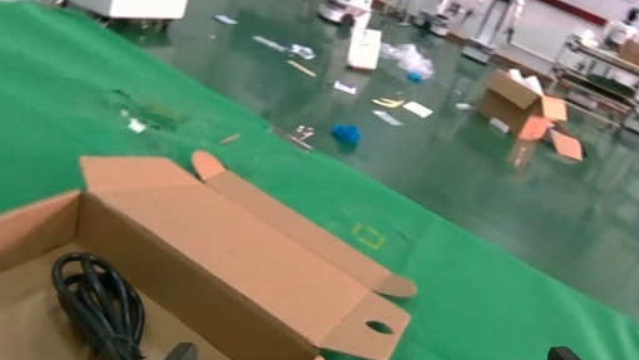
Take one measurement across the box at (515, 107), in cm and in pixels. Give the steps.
True span ≈ 57.7 cm
Edges: (486, 93), (550, 123)
Span in the image = √((550 - 486)² + (123 - 93)²) = 71 px
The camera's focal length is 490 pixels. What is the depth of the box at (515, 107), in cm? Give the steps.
Depth = focal length × true span / span in the image = 490 × 57.7 / 71 = 398.2 cm
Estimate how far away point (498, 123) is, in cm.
418.4
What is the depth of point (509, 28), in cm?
634.3
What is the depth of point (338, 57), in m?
4.302
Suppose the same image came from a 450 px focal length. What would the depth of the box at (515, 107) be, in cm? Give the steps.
Depth = focal length × true span / span in the image = 450 × 57.7 / 71 = 365.7 cm
